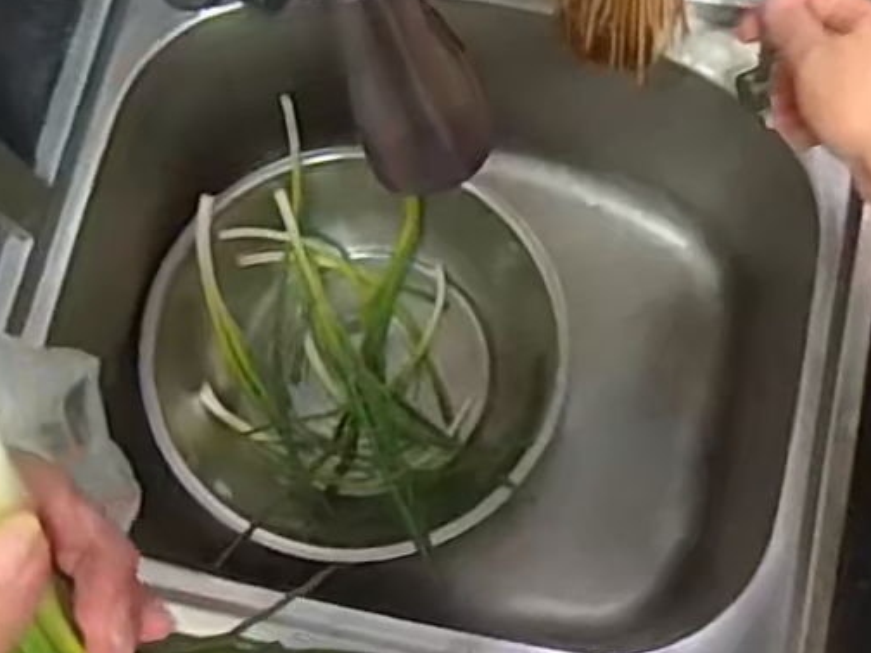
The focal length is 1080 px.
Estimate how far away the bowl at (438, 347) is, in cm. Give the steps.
Edges: (137, 355), (566, 355)
Actual size ≈ 28.7 cm
Size in the image = 566 − 137 = 429 px
Depth = focal length × actual size / size in the image = 1080 × 28.7 / 429 = 72.3 cm
